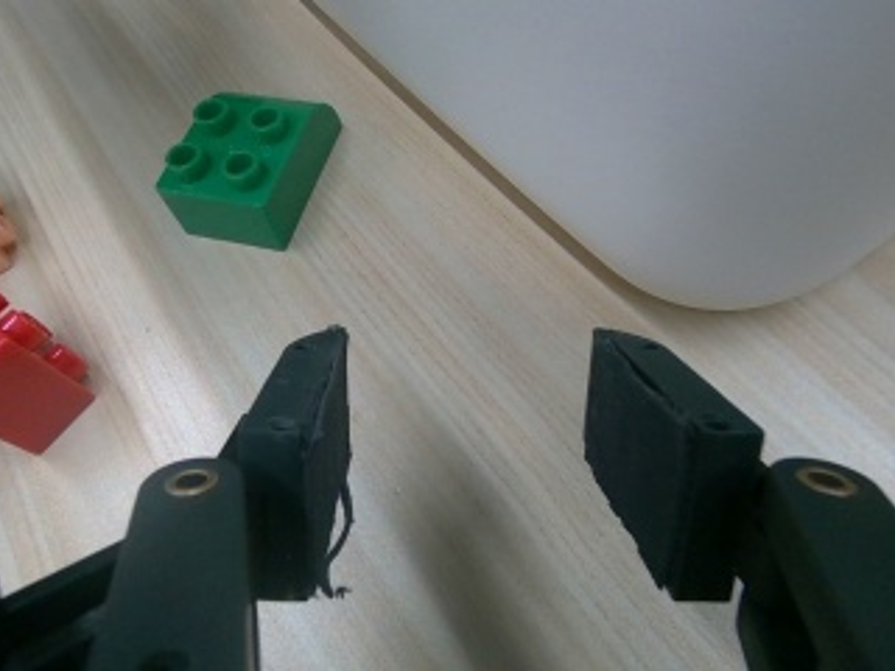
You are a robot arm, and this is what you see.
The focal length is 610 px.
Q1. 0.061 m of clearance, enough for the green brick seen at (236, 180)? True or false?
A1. true

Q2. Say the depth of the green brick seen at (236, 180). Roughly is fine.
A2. 0.15 m

